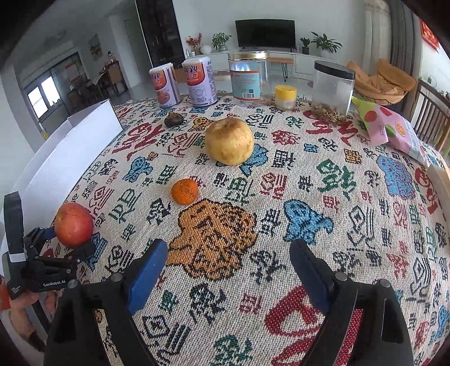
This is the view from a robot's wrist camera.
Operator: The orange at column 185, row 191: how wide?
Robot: Around 0.032 meters.
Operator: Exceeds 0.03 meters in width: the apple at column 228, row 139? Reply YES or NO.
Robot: YES.
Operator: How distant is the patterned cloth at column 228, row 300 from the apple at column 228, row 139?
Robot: Around 0.172 meters.
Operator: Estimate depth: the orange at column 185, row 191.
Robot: Around 0.191 meters.
